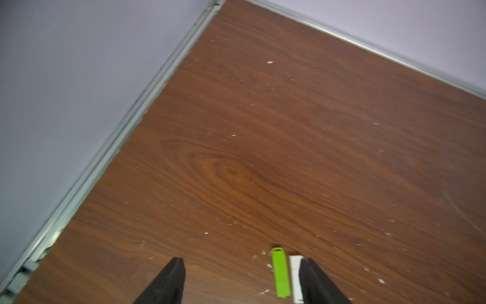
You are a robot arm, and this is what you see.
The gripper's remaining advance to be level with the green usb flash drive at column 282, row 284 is 7.5 centimeters.
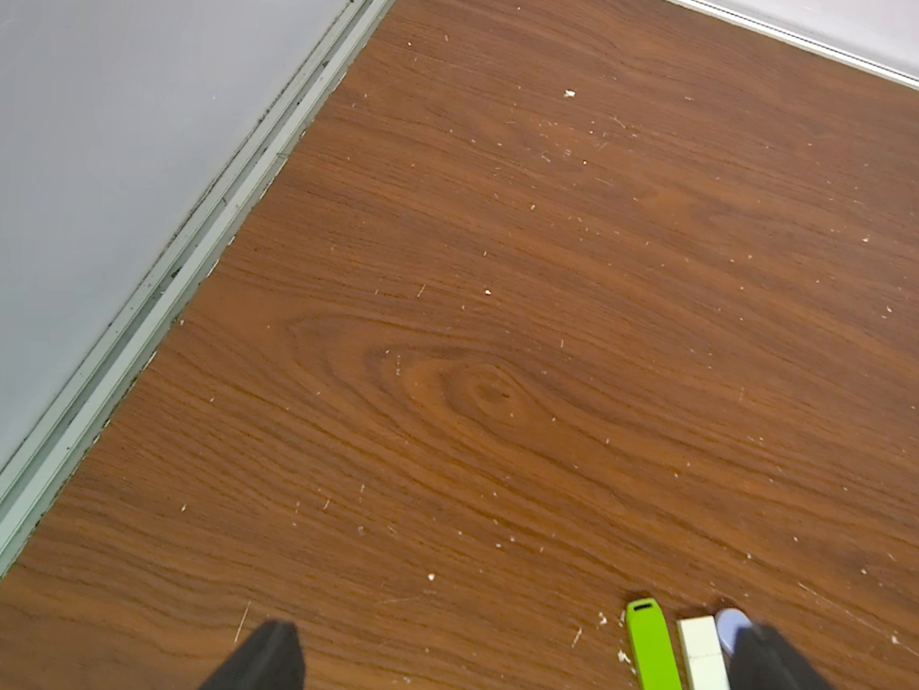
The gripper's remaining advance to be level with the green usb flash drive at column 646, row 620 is 11.5 centimeters.
